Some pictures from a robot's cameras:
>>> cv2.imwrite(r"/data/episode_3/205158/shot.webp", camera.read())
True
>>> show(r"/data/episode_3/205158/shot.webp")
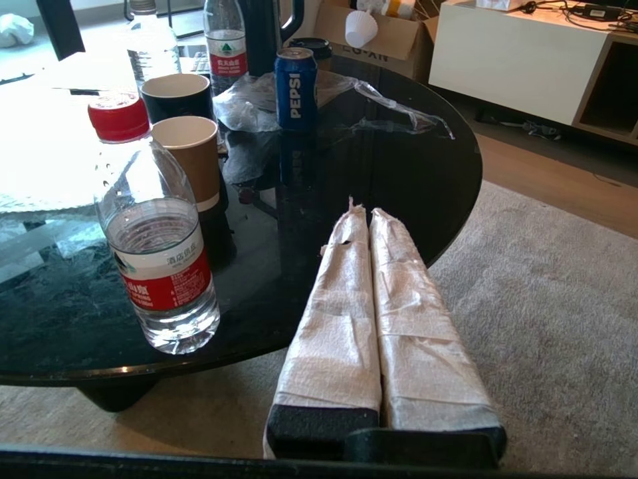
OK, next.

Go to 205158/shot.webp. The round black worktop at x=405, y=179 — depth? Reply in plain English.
The round black worktop at x=405, y=179 appears at a camera distance of 575 mm.
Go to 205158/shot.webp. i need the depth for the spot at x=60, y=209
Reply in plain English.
From where the picture was taken, the spot at x=60, y=209 is about 501 mm away.
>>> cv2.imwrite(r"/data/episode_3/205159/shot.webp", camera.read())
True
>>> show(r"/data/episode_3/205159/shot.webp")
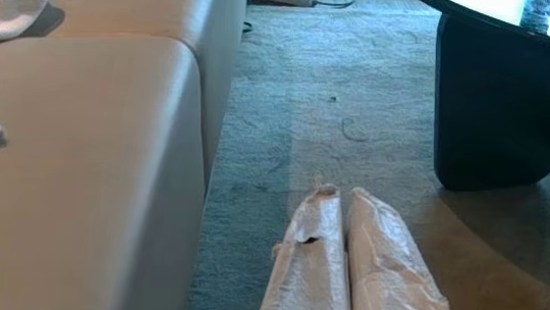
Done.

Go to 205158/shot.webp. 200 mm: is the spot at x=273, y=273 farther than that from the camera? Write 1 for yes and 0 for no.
1
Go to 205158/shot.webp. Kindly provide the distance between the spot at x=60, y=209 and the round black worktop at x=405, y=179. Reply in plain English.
The spot at x=60, y=209 and the round black worktop at x=405, y=179 are 426 mm apart.
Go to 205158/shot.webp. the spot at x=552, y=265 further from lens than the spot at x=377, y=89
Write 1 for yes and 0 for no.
1
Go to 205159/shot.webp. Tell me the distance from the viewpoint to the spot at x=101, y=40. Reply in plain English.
The camera sees the spot at x=101, y=40 at a depth of 775 mm.
